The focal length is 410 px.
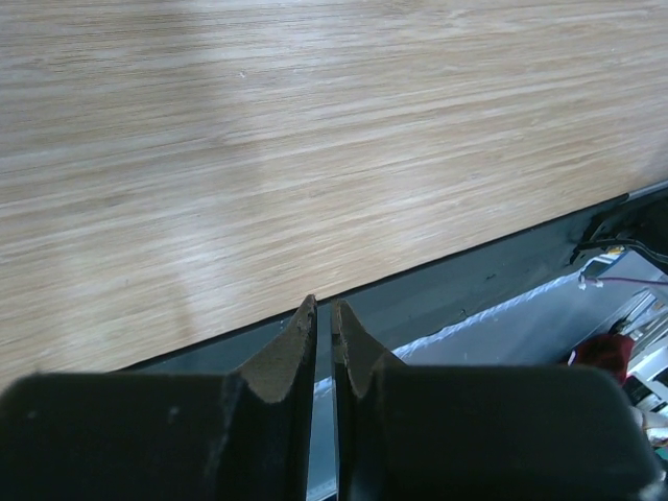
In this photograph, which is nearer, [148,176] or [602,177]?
[148,176]

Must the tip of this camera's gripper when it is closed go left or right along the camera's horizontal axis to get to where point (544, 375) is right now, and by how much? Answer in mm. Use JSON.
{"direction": "right", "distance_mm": 21}

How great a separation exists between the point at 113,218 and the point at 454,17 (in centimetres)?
16.5

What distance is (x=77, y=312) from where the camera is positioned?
0.189 metres

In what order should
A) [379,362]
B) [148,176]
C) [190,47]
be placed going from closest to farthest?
1. [379,362]
2. [190,47]
3. [148,176]

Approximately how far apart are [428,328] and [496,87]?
0.238 metres

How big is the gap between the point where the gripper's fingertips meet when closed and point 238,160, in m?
0.072

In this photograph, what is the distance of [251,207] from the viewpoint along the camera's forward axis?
0.634 ft

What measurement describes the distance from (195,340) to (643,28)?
1.049ft

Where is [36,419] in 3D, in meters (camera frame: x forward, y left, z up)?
(0.031, 0.023, -0.013)

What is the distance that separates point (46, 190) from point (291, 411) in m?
0.143

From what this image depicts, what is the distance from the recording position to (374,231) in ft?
0.824

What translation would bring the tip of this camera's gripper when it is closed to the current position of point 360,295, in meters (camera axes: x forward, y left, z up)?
(0.145, -0.022, -0.013)

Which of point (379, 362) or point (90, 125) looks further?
point (90, 125)

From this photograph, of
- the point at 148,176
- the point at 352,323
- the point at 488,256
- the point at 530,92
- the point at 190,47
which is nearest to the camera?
the point at 352,323

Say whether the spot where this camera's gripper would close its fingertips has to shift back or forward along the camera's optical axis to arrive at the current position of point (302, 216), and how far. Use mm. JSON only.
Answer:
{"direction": "forward", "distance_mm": 64}

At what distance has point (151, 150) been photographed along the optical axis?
0.501 feet

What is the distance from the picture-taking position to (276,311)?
10.31 inches

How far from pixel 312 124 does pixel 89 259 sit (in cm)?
11.1

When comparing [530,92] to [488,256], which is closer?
[530,92]

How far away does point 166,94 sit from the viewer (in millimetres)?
141

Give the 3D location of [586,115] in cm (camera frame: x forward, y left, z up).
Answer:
(27.1, -16.8, 9.2)

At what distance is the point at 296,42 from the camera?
0.150m

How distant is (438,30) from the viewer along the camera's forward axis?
0.174m

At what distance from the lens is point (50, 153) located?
0.449 feet

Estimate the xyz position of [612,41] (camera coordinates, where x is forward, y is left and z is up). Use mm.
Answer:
(230, -157, 120)

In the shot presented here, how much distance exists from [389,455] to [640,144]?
0.404 metres
